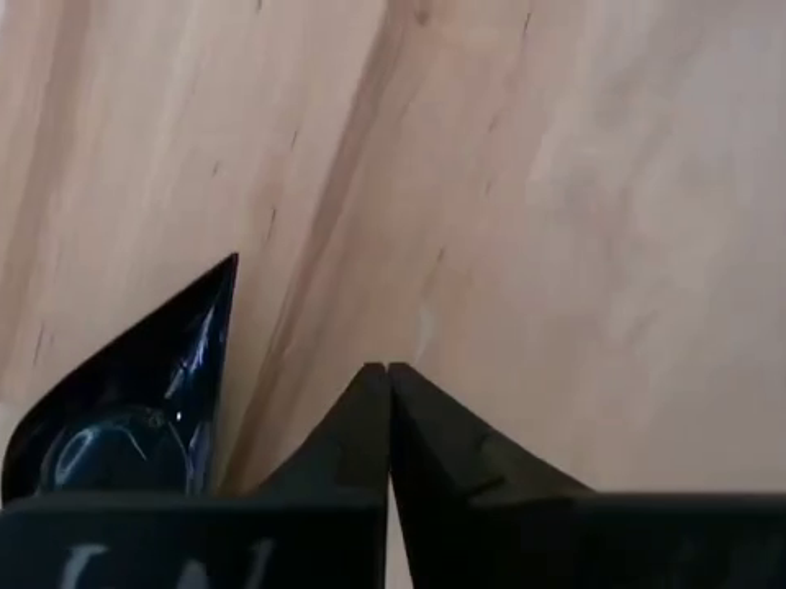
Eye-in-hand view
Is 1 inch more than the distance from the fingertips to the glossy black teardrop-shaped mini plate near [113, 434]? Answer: nope
